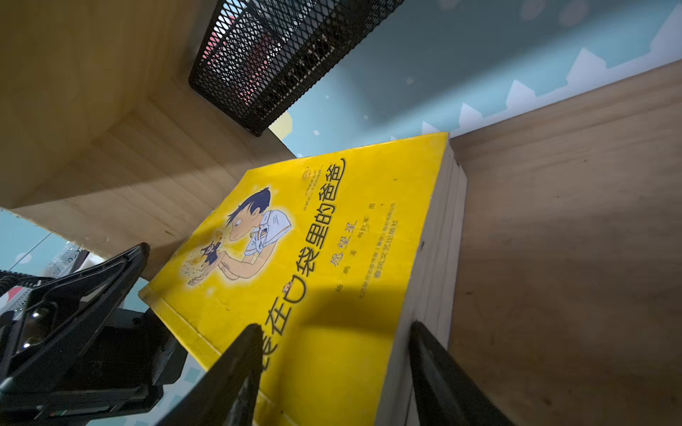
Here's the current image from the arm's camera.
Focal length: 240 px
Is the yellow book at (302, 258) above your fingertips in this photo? Yes.
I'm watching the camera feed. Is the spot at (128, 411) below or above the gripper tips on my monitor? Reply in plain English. The spot at (128, 411) appears below the gripper tips in the photo.
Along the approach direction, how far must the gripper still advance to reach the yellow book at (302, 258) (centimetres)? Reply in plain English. The approach-axis offset between the TCP and the yellow book at (302, 258) is 4.1 centimetres.
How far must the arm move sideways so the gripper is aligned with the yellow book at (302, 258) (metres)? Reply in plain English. Centering the tool tip on the yellow book at (302, 258) calls for a sideways translation of 0.016 metres to the left.
